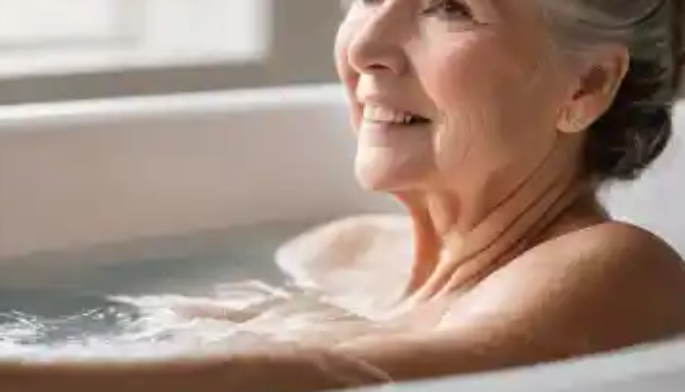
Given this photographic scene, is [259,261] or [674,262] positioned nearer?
[674,262]

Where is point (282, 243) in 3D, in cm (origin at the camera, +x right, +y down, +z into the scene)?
(-6, 5, 203)

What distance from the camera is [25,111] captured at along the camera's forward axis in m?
1.97

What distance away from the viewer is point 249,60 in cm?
260

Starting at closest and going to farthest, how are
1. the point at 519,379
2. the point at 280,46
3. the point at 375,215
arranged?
the point at 519,379 < the point at 375,215 < the point at 280,46

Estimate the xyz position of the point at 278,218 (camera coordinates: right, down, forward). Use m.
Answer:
(-0.07, 0.03, 2.14)

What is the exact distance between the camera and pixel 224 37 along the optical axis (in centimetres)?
264

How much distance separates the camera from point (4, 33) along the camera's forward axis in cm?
259

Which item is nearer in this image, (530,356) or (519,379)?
(519,379)

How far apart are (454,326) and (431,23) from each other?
0.36 m

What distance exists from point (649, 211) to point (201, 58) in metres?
0.76

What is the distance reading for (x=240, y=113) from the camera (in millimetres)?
2122

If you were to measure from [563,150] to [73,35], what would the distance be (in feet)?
4.43

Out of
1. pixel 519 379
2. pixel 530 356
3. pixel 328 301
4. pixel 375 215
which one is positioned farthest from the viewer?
pixel 375 215

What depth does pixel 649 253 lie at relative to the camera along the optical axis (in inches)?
49.4

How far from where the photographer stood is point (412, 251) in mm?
1716

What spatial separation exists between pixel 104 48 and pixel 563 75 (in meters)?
1.38

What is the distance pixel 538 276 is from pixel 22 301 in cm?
67

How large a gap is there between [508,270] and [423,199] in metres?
0.22

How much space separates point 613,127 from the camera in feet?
4.72

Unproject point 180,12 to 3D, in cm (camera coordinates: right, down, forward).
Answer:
(-23, -26, 268)

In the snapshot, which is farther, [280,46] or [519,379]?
[280,46]

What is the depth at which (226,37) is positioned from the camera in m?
2.63
